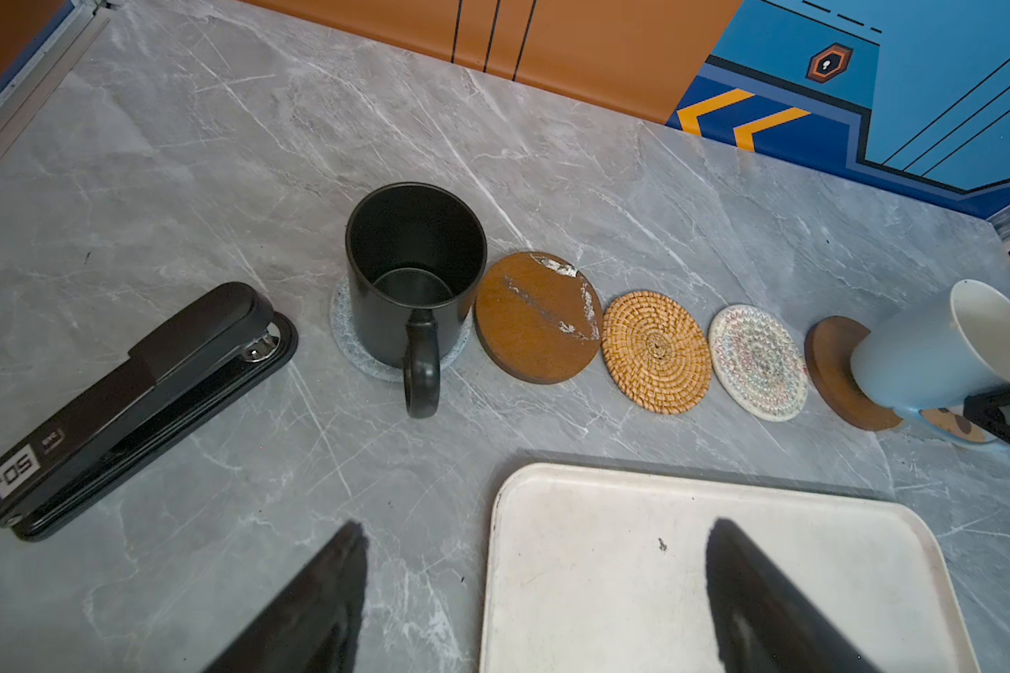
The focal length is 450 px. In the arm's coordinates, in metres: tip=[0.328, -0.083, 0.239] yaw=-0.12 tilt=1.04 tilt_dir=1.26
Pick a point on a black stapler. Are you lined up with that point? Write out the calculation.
Black stapler: pixel (225, 343)
Spot straight below the gripper: (423, 574)
Offset right in the picture ≈ -0.129 m
Offset up in the picture ≈ 0.105 m
Picture right, in the arm's axes = (cos(yaw), sin(yaw)) = (cos(-0.12), sin(-0.12)) = (0.993, -0.120)
Picture up, in the arm's axes = (-sin(yaw), cos(yaw)) = (0.120, 0.993)
Move = offset right * picture right + offset up * picture up = -0.129 * (0.993, -0.120) + 0.105 * (0.120, 0.993) = (-0.115, 0.120) m
New position = tip + move = (0.328, -0.083) + (-0.115, 0.120) = (0.213, 0.037) m
Distance to move = sqrt((-0.115)^2 + 0.120^2) = 0.166 m
Lined up (within 0.02 m)? 0.166 >= 0.02, so no
